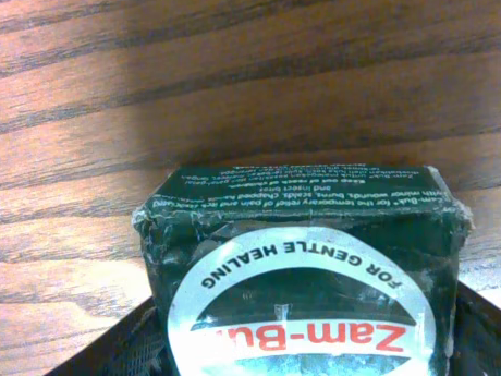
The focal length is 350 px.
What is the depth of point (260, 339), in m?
0.07
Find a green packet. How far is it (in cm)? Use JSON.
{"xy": [300, 254], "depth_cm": 6.5}
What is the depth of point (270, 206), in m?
0.07
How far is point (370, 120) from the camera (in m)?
0.08
